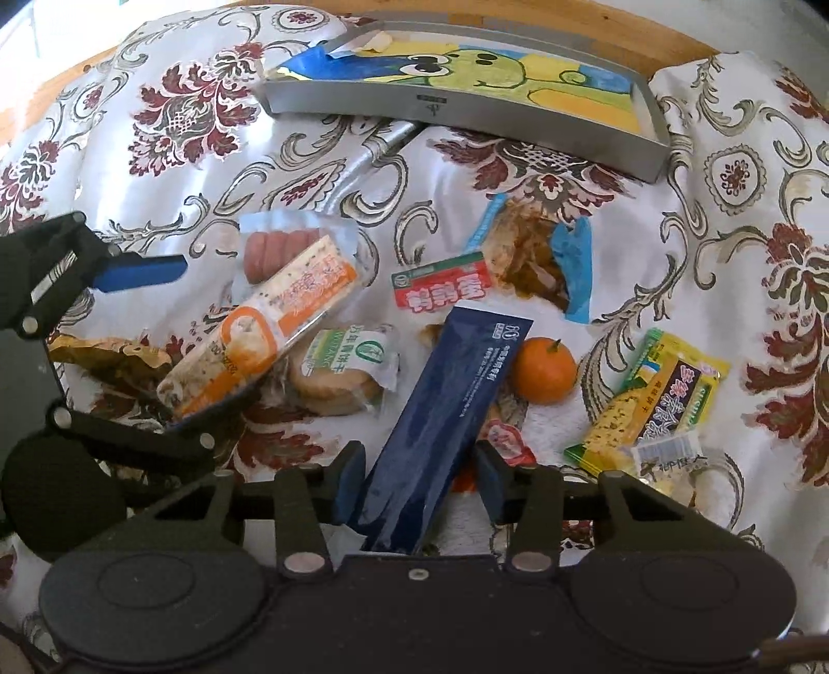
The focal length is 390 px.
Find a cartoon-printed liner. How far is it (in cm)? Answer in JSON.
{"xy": [461, 112], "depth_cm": 25.3}
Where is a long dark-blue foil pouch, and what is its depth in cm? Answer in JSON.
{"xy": [451, 410], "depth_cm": 15.1}
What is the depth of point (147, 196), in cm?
25.9
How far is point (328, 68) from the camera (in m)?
0.33
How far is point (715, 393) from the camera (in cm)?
16.9
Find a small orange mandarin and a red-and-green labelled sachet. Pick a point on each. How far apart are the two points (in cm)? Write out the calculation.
Small orange mandarin: pixel (544, 369), depth ≈ 18.5 cm
Red-and-green labelled sachet: pixel (441, 288), depth ≈ 24.0 cm
Gap across the image ≈ 6.9 cm
Depth gap = 24.0 − 18.5 = 5.5 cm
Straight-line distance = √(gap across the image² + depth gap²) = √(6.9² + 5.5²) = 8.8 cm
